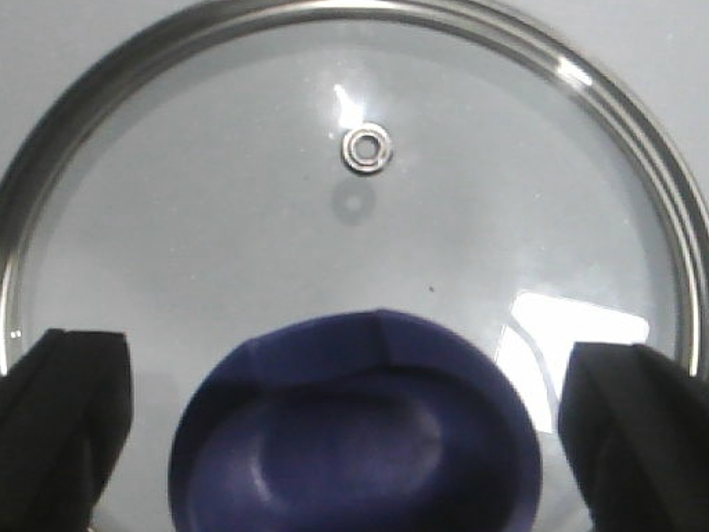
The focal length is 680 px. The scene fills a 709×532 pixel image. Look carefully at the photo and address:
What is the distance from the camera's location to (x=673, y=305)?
16.5cm

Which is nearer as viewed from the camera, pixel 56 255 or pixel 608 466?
pixel 608 466

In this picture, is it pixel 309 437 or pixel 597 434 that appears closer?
pixel 597 434

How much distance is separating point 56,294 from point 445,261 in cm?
9.3

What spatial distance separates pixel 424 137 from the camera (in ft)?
0.51

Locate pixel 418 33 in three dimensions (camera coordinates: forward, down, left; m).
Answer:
(0.147, -0.051, -0.014)

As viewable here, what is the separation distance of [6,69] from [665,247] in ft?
0.51

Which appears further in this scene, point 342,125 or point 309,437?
point 342,125

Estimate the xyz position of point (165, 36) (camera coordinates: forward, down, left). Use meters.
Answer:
(0.144, -0.049, 0.041)

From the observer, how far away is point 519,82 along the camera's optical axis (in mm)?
150

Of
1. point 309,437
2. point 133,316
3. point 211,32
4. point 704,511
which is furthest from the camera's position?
point 133,316

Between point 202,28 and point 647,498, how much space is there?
120mm

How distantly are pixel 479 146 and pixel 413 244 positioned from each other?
0.03 metres

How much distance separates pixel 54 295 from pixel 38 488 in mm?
100

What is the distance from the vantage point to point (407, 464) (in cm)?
12.1

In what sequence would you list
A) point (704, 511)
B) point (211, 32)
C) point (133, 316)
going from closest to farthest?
point (704, 511), point (211, 32), point (133, 316)

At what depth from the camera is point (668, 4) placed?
14.8cm

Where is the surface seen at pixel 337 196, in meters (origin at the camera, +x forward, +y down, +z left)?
(0.157, -0.016, 0.004)

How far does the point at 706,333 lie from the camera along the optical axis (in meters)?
0.16

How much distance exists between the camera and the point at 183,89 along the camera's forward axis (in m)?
0.15

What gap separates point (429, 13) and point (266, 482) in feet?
0.33

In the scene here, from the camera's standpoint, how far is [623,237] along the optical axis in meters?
0.16

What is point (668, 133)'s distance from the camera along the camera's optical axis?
0.489 ft
